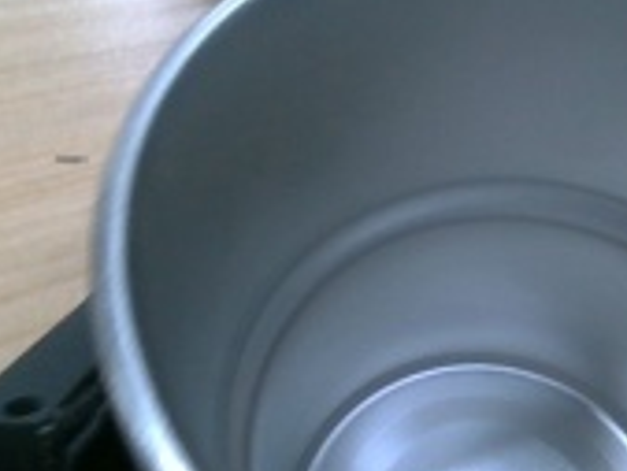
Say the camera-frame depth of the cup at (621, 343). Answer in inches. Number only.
4.5
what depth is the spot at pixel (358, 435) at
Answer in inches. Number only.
4.8
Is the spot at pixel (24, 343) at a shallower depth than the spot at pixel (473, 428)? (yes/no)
no
